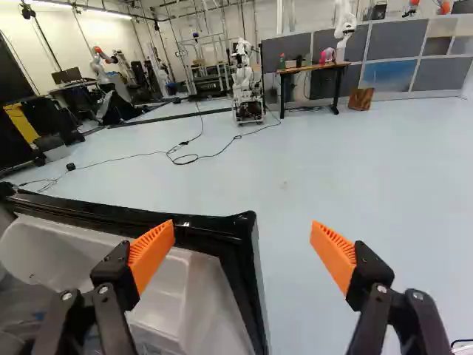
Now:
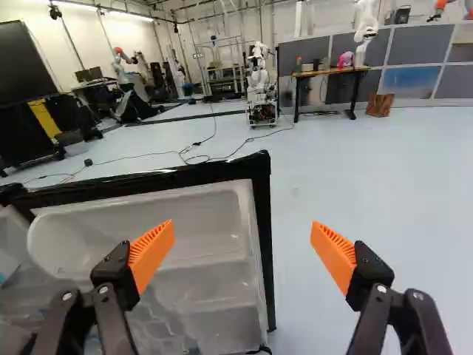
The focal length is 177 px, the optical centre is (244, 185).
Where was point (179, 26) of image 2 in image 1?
[159, 23]
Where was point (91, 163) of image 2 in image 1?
[73, 168]
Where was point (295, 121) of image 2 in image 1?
[281, 117]
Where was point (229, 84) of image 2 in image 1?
[214, 82]
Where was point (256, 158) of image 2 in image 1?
moved
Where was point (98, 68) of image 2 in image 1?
[76, 69]
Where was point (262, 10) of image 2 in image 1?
[244, 7]
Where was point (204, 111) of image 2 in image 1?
[190, 110]
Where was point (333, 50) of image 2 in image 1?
[315, 46]
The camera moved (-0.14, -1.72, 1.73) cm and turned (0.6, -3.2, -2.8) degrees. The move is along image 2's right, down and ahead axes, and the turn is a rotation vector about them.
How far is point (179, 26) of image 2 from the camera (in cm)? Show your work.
Same point in image 1: (159, 23)
Lens distortion: small
Corrected for the turn = (159, 23) rotated by (-0.6, 3.2, 2.8) degrees = (179, 27)
Disparity in y = 27 - 26 = 1 px, too small to triangulate
Depth by eye ≈ 713.8 cm
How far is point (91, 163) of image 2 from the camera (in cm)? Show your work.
Same point in image 1: (73, 168)
Lens distortion: small
Corrected for the turn = (73, 168) rotated by (-0.6, 3.2, 2.8) degrees = (92, 163)
Disparity in x = 92 - 91 = 1 px, too small to triangulate
Depth by eye ≈ 257.5 cm
